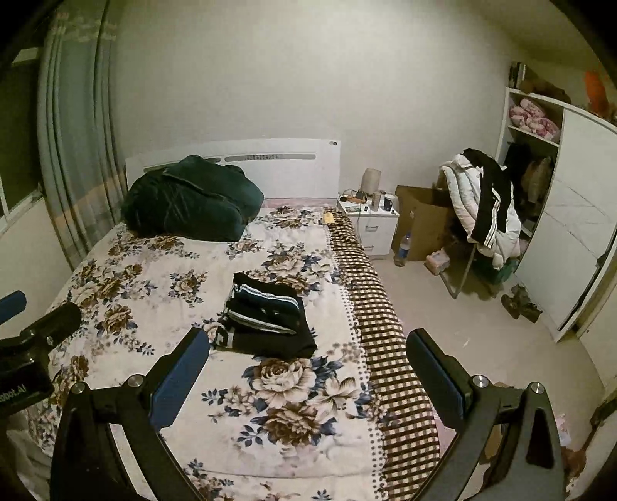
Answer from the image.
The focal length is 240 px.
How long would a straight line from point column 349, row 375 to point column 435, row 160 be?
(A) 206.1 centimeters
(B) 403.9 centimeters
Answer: A
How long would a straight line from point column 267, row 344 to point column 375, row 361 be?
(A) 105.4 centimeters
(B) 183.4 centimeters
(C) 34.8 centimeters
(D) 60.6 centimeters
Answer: C
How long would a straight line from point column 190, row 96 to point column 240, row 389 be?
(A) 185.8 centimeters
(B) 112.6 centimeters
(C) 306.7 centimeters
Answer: A
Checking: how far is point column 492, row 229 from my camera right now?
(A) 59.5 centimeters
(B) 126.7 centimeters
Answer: B
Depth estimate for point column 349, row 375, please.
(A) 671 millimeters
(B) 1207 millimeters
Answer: A
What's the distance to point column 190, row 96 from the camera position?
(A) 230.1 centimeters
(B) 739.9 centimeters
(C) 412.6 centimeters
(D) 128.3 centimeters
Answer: D
